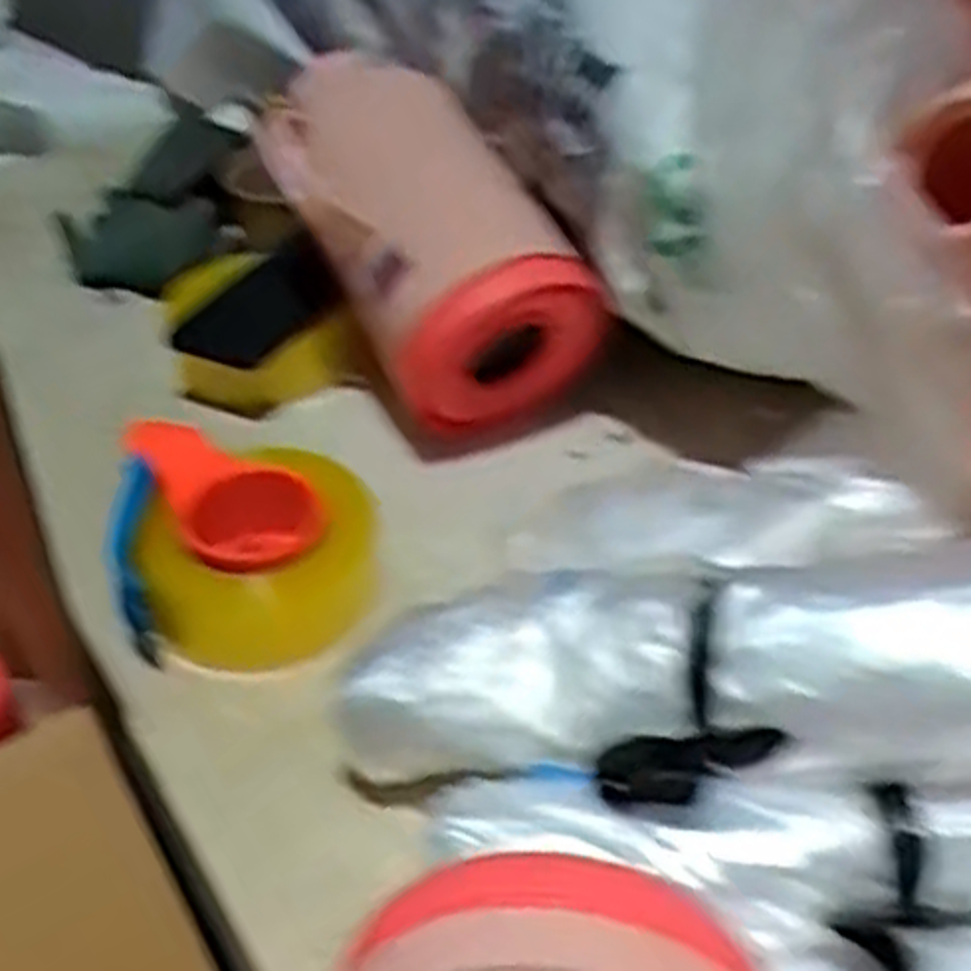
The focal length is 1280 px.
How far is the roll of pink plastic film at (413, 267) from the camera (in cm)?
80.2
